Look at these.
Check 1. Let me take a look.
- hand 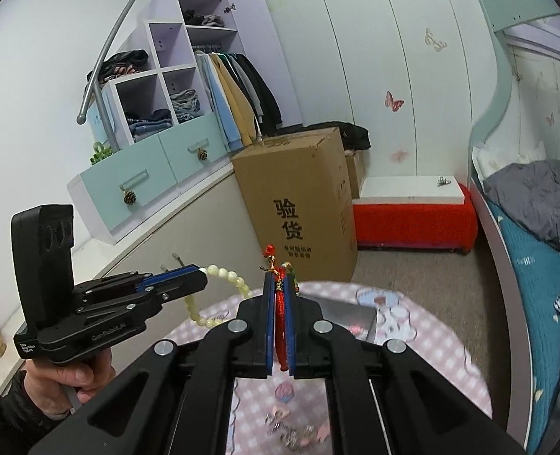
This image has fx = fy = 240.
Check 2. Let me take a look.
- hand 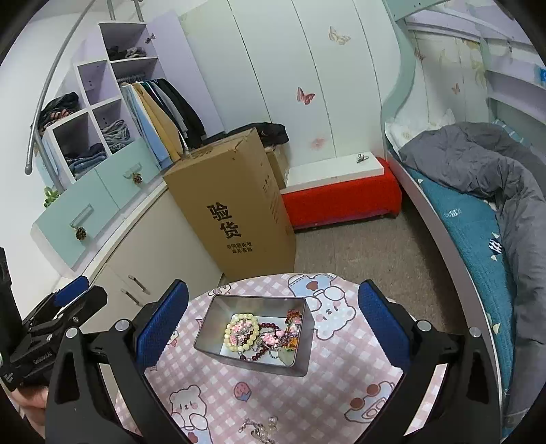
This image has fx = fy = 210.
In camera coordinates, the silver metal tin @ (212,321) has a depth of 28.6 centimeters.
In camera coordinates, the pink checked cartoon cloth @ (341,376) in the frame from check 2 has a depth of 20.8 centimeters.
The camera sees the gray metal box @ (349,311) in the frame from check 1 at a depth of 30.3 centimeters.
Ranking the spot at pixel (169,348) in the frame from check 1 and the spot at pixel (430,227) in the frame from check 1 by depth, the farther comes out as the spot at pixel (430,227) in the frame from check 1.
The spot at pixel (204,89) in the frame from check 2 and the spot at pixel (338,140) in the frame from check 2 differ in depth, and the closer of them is the spot at pixel (204,89) in the frame from check 2.
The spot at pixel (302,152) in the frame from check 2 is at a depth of 148.1 centimeters.
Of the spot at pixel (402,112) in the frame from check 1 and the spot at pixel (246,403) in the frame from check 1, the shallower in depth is the spot at pixel (246,403) in the frame from check 1.
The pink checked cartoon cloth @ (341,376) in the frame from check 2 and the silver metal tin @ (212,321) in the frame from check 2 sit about 20.2 centimeters from each other.
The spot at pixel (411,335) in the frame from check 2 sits 5.8 centimeters from the camera.
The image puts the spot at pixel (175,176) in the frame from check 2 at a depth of 90.2 centimeters.
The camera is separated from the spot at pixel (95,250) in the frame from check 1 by 75.4 centimeters.
